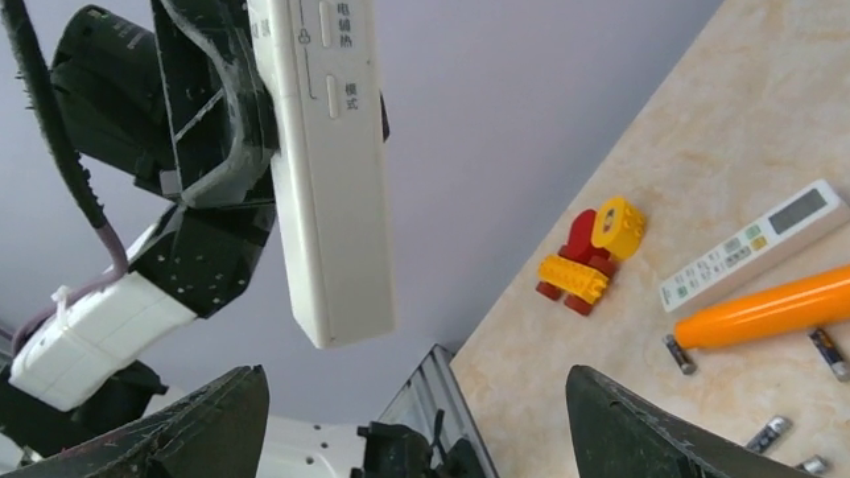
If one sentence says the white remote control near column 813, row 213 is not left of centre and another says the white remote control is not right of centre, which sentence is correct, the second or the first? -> The first.
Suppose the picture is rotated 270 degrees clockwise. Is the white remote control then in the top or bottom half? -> Top.
